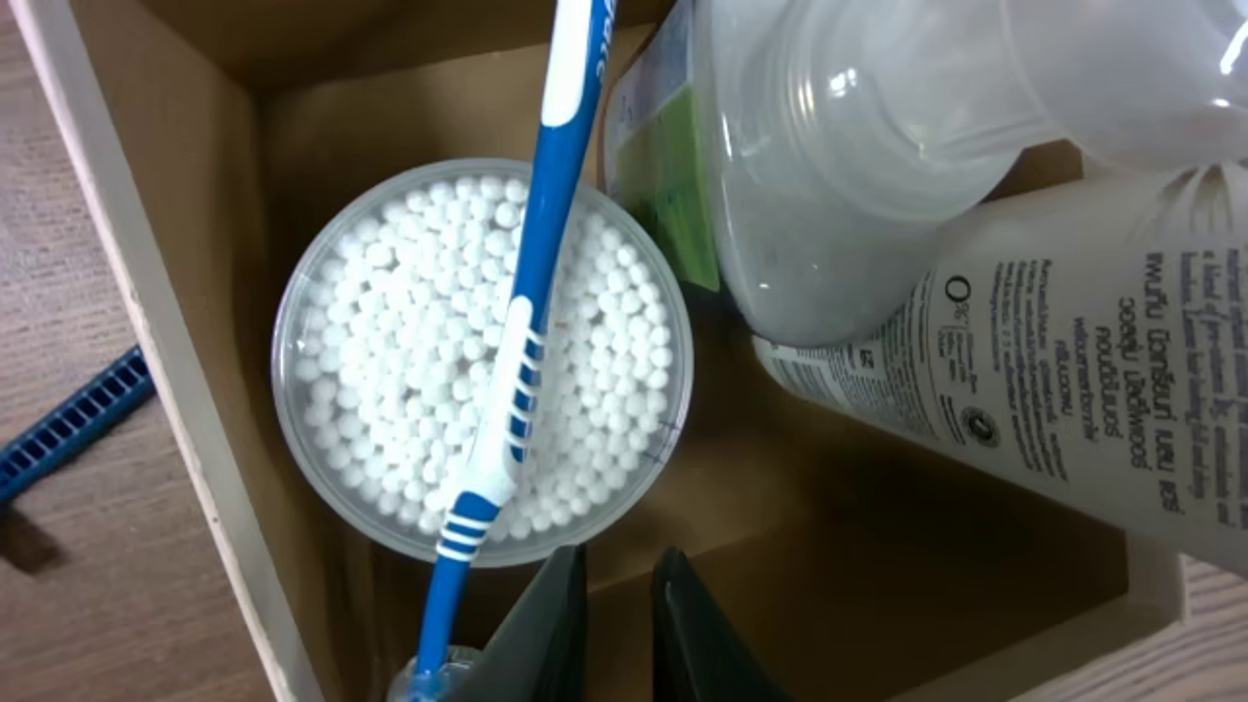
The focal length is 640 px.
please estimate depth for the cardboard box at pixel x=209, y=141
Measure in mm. 139
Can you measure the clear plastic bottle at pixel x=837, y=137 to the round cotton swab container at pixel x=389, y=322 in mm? 87
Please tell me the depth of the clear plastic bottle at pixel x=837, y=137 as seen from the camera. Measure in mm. 91
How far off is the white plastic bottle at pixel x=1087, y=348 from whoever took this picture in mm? 94
